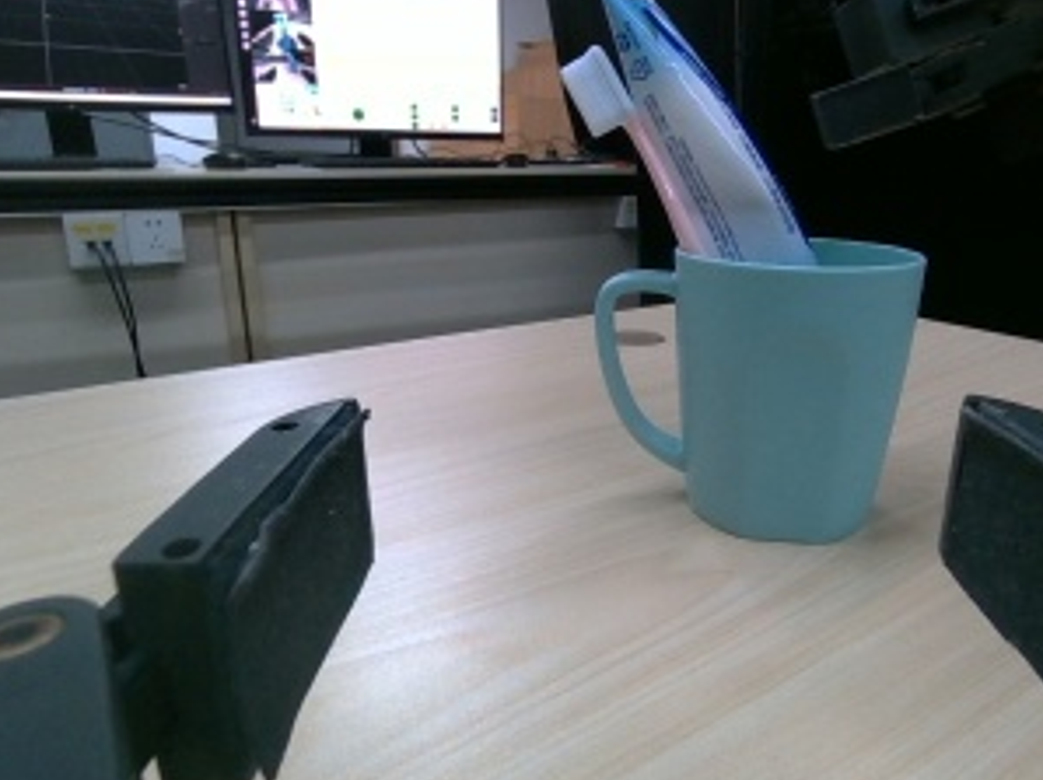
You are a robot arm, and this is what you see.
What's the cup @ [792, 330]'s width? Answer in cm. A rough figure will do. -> About 11 centimeters.
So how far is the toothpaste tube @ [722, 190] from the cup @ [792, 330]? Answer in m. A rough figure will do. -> About 0.06 meters.
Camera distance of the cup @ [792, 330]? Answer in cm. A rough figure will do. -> About 24 centimeters.
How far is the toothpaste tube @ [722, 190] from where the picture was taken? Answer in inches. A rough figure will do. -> About 10 inches.
